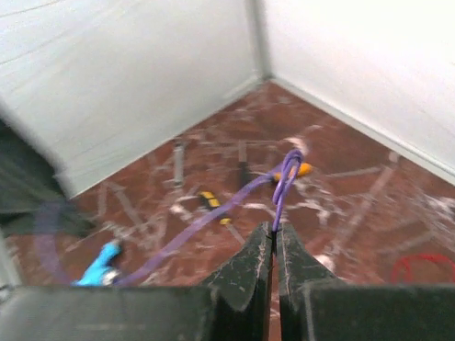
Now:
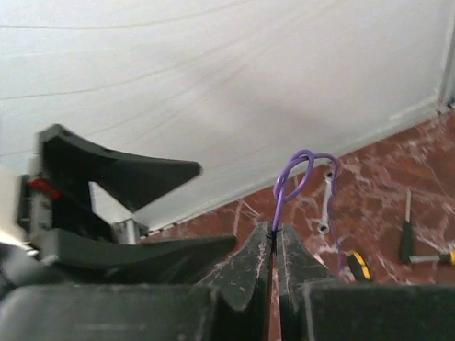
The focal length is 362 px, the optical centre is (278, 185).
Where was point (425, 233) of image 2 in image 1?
[255, 168]
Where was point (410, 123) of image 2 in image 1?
[238, 97]
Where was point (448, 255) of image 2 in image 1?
[273, 176]
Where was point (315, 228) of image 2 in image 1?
[171, 185]
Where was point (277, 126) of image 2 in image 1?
[122, 112]
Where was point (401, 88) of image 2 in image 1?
[224, 70]
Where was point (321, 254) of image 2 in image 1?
[180, 202]
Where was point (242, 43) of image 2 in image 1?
[69, 37]
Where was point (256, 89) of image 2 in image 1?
[94, 79]
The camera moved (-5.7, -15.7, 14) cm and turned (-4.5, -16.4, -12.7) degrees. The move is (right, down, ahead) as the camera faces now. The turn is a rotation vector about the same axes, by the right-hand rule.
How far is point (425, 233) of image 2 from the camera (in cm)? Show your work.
Same point in image 1: (255, 168)
Lens distortion: small
Corrected for the turn = (255, 168) rotated by (4.5, 16.4, 12.7) degrees = (367, 146)
Shift in y = 146 − 233 = -87 px
Pixels from centre = 146 − 185 = -39 px
Depth = (focal length × move down − pixels from centre × move ahead) ÷ shift = (362 × (-15.7) − (-39) × 14) ÷ (-87) = (-5683.4 − (-546)) ÷ (-87) = -5137.4 ÷ (-87) = 59.1 cm
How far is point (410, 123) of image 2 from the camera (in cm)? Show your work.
Same point in image 1: (238, 97)
Lens distortion: small
Corrected for the turn = (238, 97) rotated by (4.5, 16.4, 12.7) degrees = (367, 69)
Shift in y = 69 − 123 = -54 px
Pixels from centre = 69 − 185 = -116 px
Depth = (focal length × move down − pixels from centre × move ahead) ÷ shift = (362 × (-15.7) − (-116) × 14) ÷ (-54) = (-5683.4 − (-1624)) ÷ (-54) = -4059.4 ÷ (-54) = 75.2 cm
